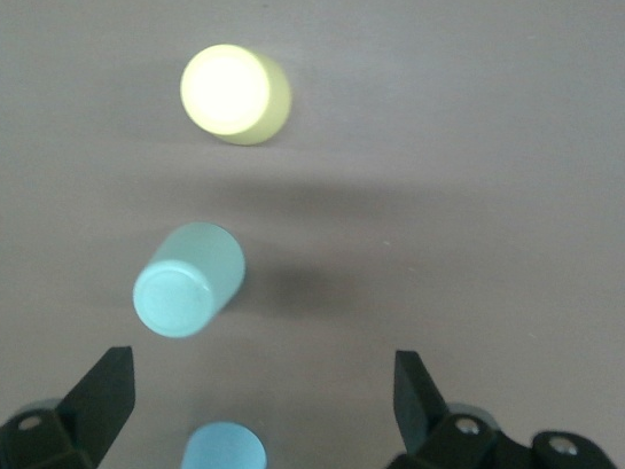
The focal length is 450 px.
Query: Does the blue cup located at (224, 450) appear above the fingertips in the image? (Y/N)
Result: N.
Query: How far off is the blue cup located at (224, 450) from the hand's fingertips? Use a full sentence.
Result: Distance from the claw tips to the blue cup located at (224, 450) is estimated at 26.5 cm.
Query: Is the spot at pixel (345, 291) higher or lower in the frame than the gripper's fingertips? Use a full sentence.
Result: The spot at pixel (345, 291) is higher in the frame.
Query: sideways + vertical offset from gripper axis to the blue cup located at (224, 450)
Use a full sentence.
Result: To center the blue cup located at (224, 450) on the tool axis, the gripper moves 5.0 cm to the left and 17.7 cm down.
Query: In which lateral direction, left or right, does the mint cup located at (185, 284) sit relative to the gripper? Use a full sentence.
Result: The side of the gripper that the mint cup located at (185, 284) is on is the left.
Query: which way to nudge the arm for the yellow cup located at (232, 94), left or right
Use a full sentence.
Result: Relative to the end effector, the yellow cup located at (232, 94) falls on the left.
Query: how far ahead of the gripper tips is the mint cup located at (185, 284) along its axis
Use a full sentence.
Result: In the pointing direction, the distance still to close between the jaws and the mint cup located at (185, 284) is 13.1 cm.
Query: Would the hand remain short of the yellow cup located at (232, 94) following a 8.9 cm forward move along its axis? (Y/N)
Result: Y
